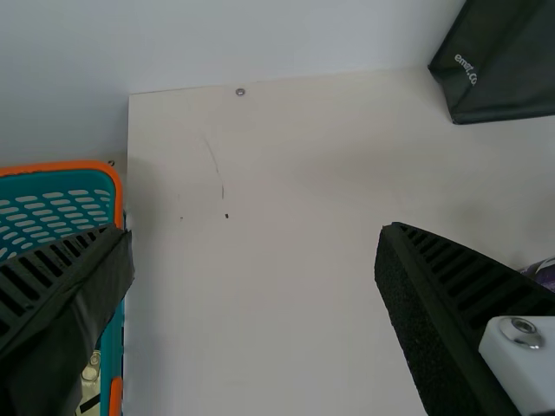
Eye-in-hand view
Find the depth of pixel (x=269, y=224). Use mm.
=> 435
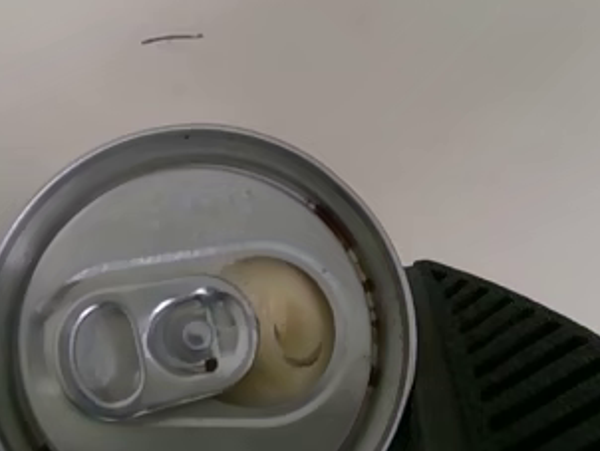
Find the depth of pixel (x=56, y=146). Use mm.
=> 270
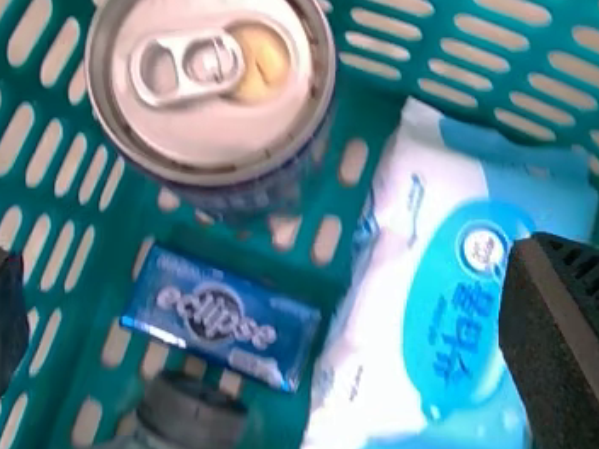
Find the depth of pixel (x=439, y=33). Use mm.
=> 230
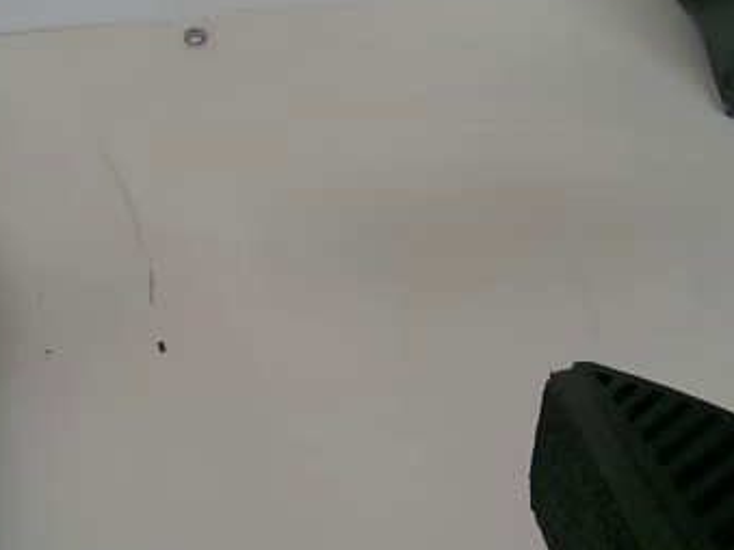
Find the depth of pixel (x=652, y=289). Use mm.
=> 479
